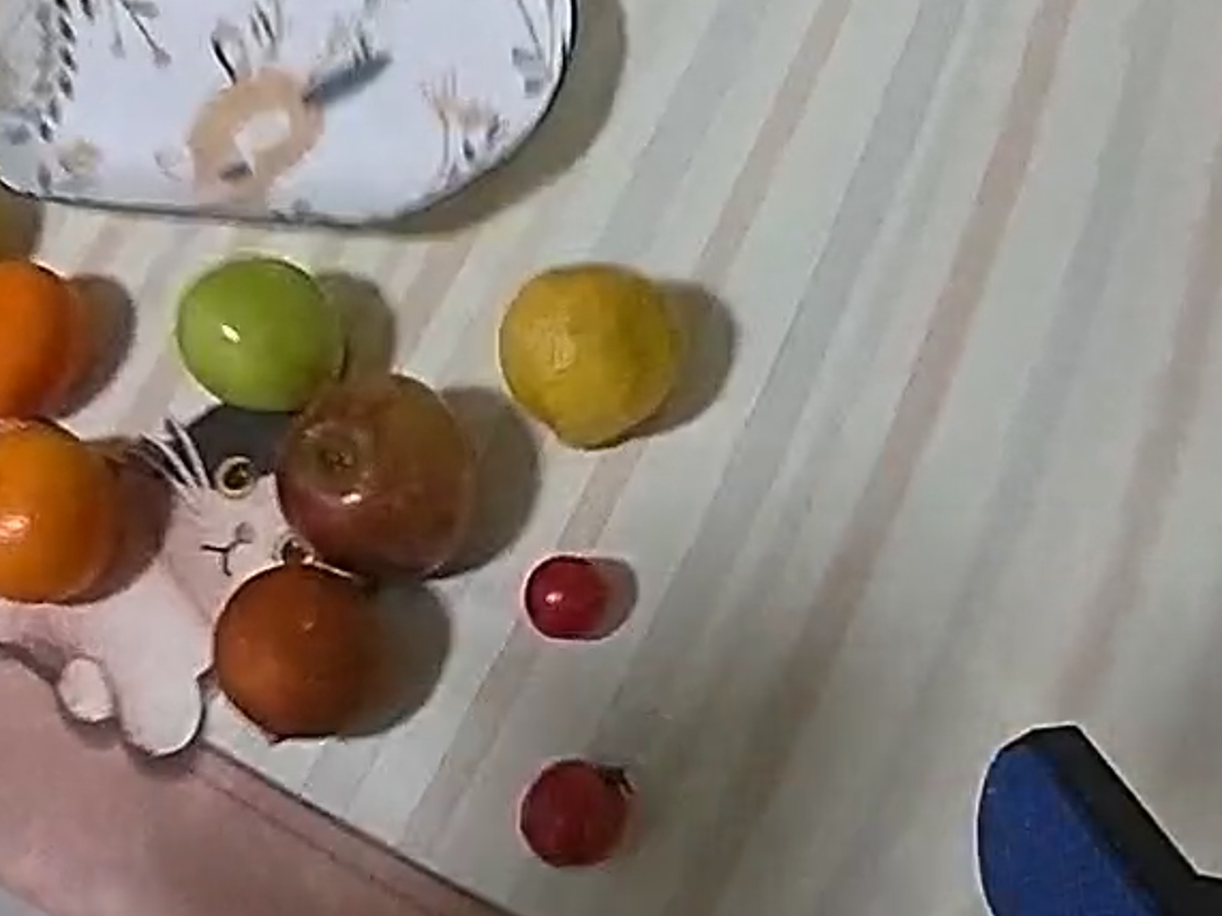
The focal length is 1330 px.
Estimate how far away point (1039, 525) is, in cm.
38.0
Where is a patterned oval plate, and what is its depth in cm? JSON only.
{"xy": [287, 56], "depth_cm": 55.1}
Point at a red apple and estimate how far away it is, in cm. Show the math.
Pixel: (377, 469)
Opposite edges: (279, 477), (480, 477)
Span in the image = 480 - 279 = 201 px
Physical span ≈ 6.3 cm
Depth = focal length * physical span / span in the image = 1330 * 6.3 / 201 = 41.7 cm
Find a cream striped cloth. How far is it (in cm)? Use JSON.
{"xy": [976, 236], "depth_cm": 42.9}
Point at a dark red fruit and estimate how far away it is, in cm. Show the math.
Pixel: (300, 647)
Opposite edges: (296, 566), (296, 737)
Span in the image = 737 - 566 = 171 px
Physical span ≈ 5.2 cm
Depth = focal length * physical span / span in the image = 1330 * 5.2 / 171 = 40.4 cm
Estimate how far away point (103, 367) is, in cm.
51.5
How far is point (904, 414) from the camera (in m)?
0.41
